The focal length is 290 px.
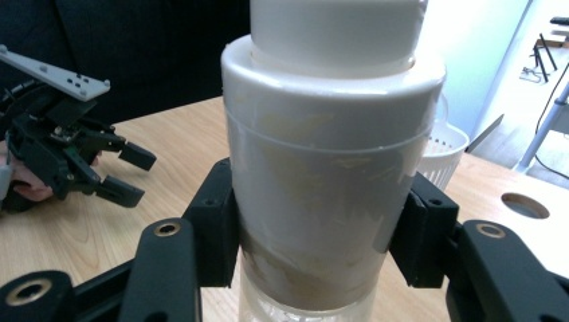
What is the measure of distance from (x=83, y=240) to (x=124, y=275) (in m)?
0.286

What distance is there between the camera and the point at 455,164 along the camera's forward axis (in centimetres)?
28.4

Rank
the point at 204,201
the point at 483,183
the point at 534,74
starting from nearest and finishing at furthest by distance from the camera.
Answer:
the point at 204,201 < the point at 483,183 < the point at 534,74

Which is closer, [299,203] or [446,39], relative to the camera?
[299,203]

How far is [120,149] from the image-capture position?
1.157 ft

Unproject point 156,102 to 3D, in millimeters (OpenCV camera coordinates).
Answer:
(-571, -260, 1303)

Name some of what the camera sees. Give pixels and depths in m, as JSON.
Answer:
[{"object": "bottle", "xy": [328, 167], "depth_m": 0.054}]

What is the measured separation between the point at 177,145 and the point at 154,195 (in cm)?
12.1

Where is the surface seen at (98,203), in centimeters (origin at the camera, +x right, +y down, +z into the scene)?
(-21.6, 5.0, 33.8)

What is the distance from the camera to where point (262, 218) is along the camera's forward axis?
68 millimetres

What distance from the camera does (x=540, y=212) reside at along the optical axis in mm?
360

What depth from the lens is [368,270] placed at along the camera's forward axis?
0.077 m

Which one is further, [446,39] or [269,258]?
[446,39]

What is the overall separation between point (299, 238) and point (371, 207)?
0.017 m

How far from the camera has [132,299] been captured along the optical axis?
0.154 ft

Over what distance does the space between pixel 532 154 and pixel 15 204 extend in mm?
2007

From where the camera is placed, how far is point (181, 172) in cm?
39.6

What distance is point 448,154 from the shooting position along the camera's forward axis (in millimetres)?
262
